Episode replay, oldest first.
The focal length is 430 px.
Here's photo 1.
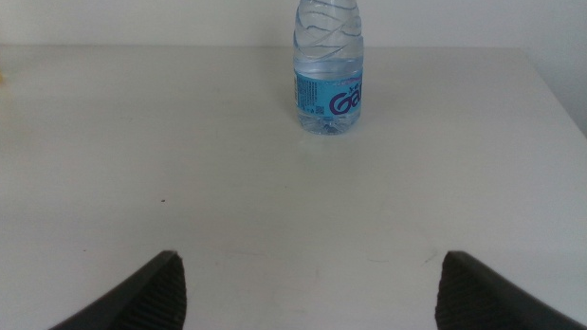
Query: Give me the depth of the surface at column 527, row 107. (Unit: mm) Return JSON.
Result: {"result_mm": 456}
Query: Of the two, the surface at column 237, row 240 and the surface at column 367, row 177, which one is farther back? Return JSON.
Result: {"result": "surface at column 367, row 177"}
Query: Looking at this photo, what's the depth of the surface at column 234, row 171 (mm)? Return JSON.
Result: {"result_mm": 387}
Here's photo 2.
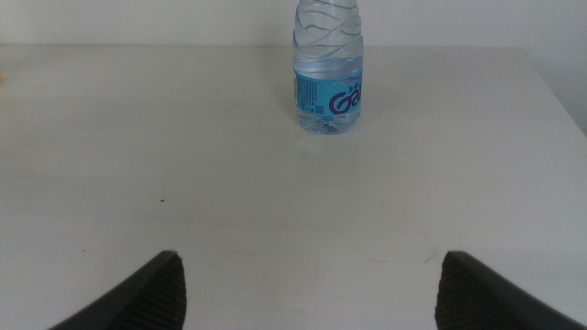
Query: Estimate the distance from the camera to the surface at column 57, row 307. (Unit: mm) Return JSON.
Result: {"result_mm": 276}
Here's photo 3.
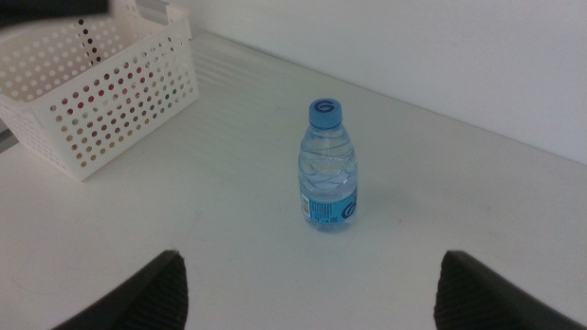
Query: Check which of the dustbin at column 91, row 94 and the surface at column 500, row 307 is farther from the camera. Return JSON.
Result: {"result": "dustbin at column 91, row 94"}
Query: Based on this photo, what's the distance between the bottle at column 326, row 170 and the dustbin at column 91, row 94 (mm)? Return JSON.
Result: {"result_mm": 313}
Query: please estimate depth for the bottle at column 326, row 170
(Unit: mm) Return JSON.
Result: {"result_mm": 438}
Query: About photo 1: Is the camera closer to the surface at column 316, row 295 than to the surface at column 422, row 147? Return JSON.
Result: {"result": true}
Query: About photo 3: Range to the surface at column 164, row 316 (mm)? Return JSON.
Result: {"result_mm": 100}
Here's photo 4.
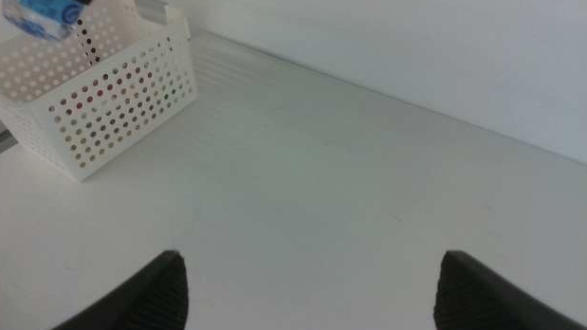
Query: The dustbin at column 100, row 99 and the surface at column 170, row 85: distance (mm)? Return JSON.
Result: {"result_mm": 117}
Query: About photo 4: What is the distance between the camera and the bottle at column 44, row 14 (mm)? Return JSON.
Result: {"result_mm": 412}
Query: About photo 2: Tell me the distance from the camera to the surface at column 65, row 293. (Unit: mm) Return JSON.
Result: {"result_mm": 284}
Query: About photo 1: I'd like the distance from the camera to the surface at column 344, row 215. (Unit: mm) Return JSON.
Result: {"result_mm": 335}
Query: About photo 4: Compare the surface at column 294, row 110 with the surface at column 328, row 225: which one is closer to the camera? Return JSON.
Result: {"result": "surface at column 328, row 225"}
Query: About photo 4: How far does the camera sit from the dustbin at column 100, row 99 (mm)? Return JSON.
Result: {"result_mm": 548}
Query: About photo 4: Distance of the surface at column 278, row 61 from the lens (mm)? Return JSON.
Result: {"result_mm": 788}
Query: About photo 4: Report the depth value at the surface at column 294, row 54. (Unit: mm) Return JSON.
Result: {"result_mm": 767}
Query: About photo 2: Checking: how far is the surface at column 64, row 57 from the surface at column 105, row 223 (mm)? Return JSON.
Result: {"result_mm": 394}
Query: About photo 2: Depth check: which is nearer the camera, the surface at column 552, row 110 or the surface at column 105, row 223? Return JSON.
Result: {"result": "surface at column 105, row 223"}
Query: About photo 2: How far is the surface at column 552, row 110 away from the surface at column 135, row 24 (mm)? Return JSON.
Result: {"result_mm": 556}
